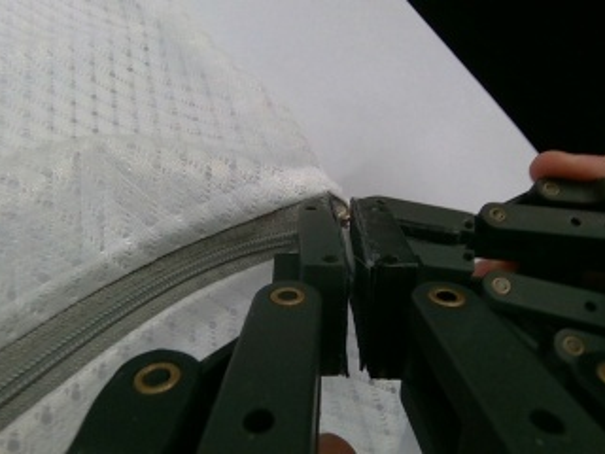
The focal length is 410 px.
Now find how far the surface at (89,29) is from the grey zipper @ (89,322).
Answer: 0.126m
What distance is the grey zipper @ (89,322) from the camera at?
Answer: 0.097m
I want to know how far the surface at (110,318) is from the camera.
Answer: 0.100m
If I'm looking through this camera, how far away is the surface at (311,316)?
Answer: 0.068m
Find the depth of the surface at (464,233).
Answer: 0.124m
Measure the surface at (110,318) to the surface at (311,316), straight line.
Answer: 0.058m
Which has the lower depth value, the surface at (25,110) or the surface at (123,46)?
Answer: the surface at (25,110)
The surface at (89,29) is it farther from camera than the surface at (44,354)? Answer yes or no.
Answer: yes
